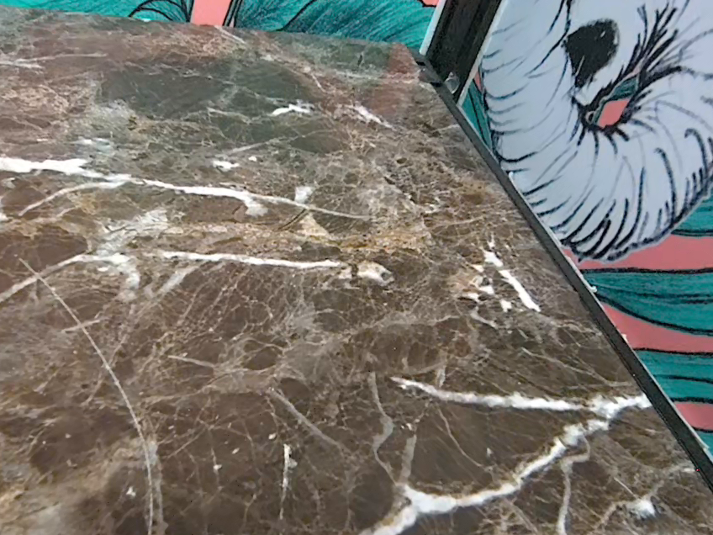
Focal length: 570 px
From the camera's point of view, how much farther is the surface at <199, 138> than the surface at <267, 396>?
The surface at <199, 138> is farther from the camera than the surface at <267, 396> by 9.4cm.

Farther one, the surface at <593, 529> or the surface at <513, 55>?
Given the surface at <593, 529> and the surface at <513, 55>, the farther one from the lens is the surface at <513, 55>.

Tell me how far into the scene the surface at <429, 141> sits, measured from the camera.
The distance from the camera to the surface at <429, 141> comes out to 35.7cm.

